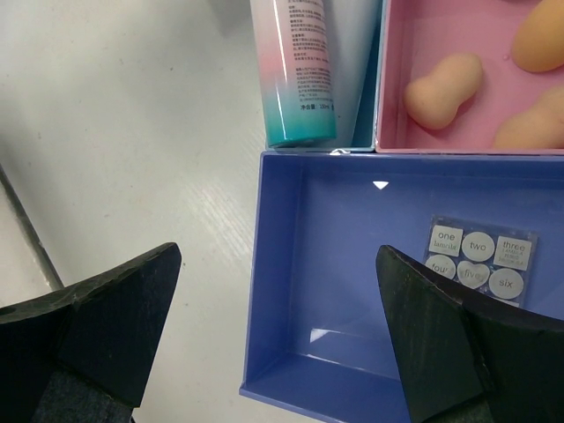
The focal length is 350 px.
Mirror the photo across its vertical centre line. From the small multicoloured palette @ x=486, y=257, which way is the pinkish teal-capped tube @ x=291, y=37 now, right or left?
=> right
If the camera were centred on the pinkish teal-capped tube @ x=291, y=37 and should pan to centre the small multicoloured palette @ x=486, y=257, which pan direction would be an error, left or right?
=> left
